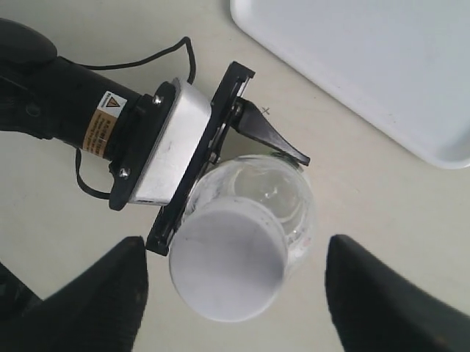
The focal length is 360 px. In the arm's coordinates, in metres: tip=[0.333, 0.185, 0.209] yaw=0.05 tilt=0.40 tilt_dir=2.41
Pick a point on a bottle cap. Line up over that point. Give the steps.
Bottle cap: pixel (227, 268)
Spot straight below the gripper: (238, 263)
Offset right in the picture ≈ -0.003 m
Offset up in the picture ≈ 0.000 m
Picture right, in the arm's axes = (cos(yaw), sin(yaw)) = (cos(0.05), sin(0.05)) = (0.999, 0.050)
Picture up, in the arm's axes = (-sin(yaw), cos(yaw)) = (-0.050, 0.999)
Move = offset right × picture right + offset up × picture up = -0.003 × (0.999, 0.050) + 0.000 × (-0.050, 0.999) = (-0.003, 0.000) m
New position = tip + move = (0.333, 0.185) + (-0.003, 0.000) = (0.330, 0.185) m
Length of the move = √((-0.003)² + 0.000²) = 0.003 m
Lined up before moving (within 0.02 m)? 0.003 < 0.02, so yes
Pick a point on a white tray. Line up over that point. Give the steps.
White tray: pixel (382, 73)
Spot straight below the gripper: (238, 263)
Offset right in the picture ≈ 0.066 m
Offset up in the picture ≈ 0.100 m
Picture right, in the arm's axes = (cos(yaw), sin(yaw)) = (cos(0.05), sin(0.05)) = (0.999, 0.050)
Picture up, in the arm's axes = (-sin(yaw), cos(yaw)) = (-0.050, 0.999)
Move = offset right × picture right + offset up × picture up = 0.066 × (0.999, 0.050) + 0.100 × (-0.050, 0.999) = (0.061, 0.103) m
New position = tip + move = (0.333, 0.185) + (0.061, 0.103) = (0.394, 0.288) m
Length of the move = √(0.061² + 0.103²) = 0.120 m
Lined up before moving (within 0.02 m)? 0.120 ≥ 0.02, so no
